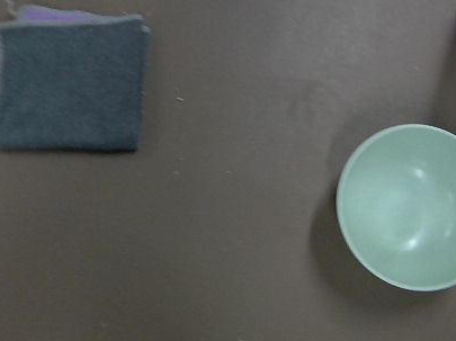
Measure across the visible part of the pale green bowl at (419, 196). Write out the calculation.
Physical size: about 13.3 cm
Edges: (418, 125), (418, 289)
Size in the image = 289 - 125 = 164 px
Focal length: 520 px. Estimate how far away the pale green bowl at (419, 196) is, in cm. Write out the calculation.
Depth = focal length * physical size / size in the image = 520 * 13.3 / 164 = 42.2 cm
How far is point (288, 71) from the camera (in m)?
0.485
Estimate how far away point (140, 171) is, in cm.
45.3
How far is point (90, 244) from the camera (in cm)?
43.7
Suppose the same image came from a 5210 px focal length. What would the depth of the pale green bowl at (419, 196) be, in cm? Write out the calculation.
Depth = focal length * physical size / size in the image = 5210 * 13.3 / 164 = 422.5 cm
